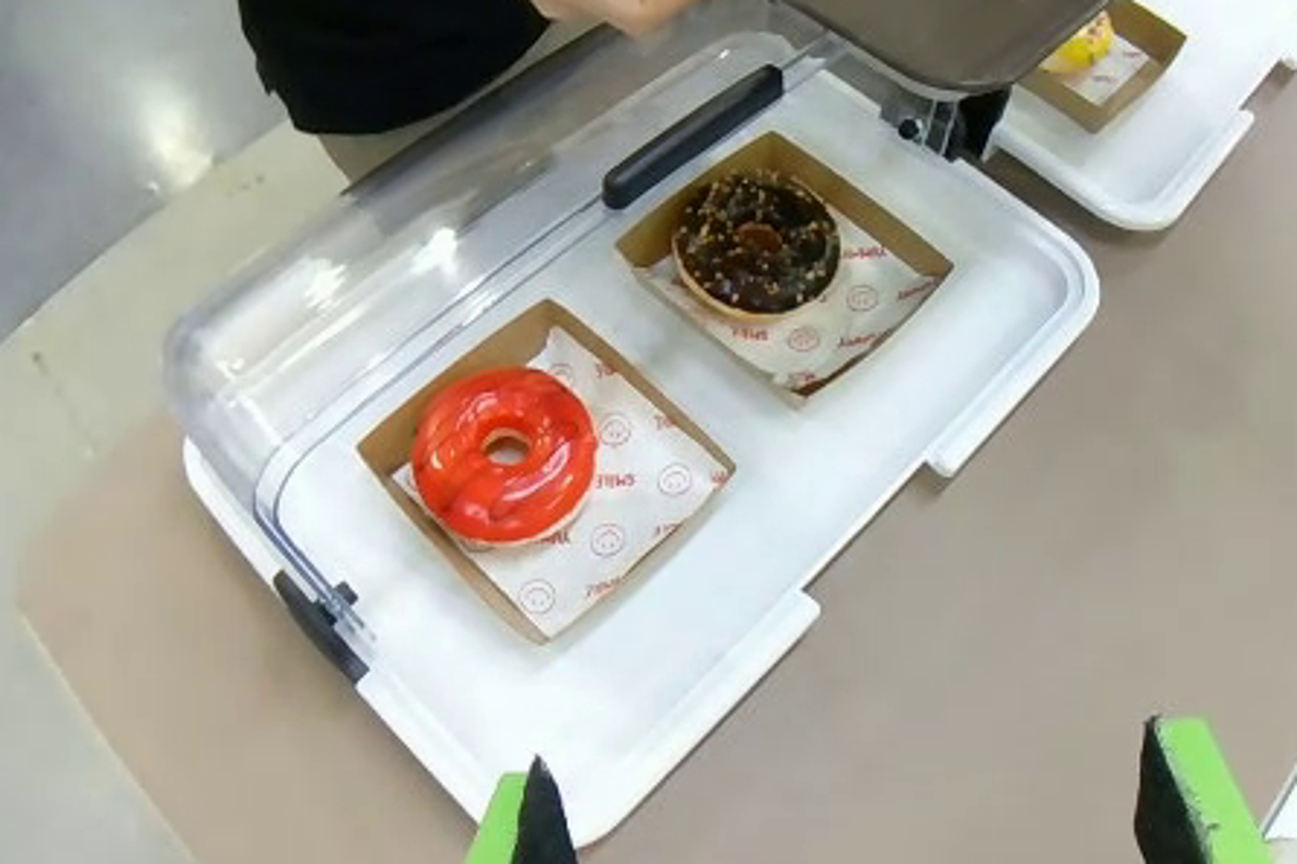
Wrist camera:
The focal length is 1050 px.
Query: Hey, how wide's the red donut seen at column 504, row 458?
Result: Around 0.088 m.
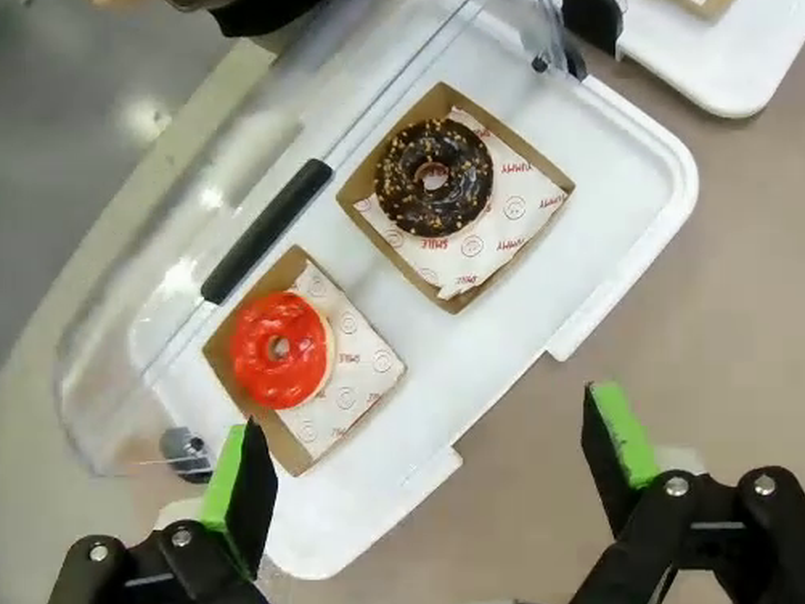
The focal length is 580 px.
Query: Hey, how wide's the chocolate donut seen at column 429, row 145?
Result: Around 0.092 m.
